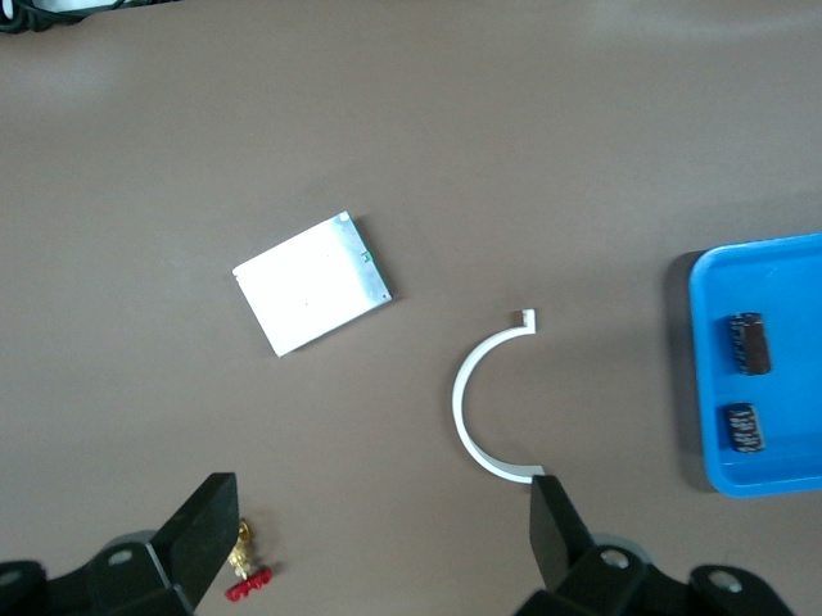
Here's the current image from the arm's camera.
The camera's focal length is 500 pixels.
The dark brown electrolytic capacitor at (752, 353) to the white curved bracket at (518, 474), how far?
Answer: 26.9 cm
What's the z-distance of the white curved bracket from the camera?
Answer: 52.6 cm
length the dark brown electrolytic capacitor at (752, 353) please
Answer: 6.3 cm
